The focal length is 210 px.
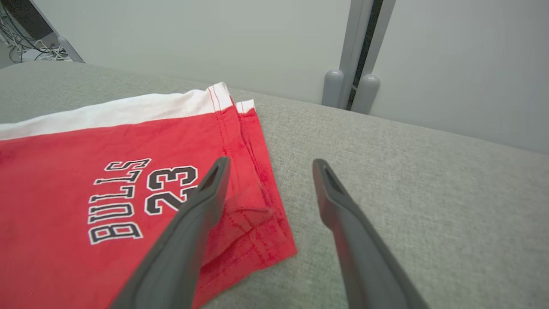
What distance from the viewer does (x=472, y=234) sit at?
11.7 cm

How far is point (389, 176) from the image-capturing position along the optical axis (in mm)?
146

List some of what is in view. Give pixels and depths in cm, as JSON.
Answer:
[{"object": "shorts", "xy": [107, 189], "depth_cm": 13.0}, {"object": "grey post", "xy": [369, 93], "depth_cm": 43.7}]

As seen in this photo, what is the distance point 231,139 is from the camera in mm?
166

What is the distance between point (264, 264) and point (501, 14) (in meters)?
0.446

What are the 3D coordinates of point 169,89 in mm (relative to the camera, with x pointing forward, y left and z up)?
(245, 122, 73)

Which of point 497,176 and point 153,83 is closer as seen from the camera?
point 497,176

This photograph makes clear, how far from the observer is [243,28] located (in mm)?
445

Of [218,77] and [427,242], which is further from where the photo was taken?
[218,77]

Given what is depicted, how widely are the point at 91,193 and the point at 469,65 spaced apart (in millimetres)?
519

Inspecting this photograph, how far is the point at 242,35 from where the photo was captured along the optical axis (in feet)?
1.501

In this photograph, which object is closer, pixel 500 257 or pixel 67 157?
pixel 500 257

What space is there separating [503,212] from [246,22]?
47.7 centimetres

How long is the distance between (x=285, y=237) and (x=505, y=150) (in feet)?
0.657

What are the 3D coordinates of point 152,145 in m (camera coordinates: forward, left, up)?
(0.159, 0.092, 0.005)

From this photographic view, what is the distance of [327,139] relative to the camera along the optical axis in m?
0.174

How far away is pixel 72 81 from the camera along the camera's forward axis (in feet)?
0.887

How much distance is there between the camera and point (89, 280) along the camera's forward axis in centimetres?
9.8
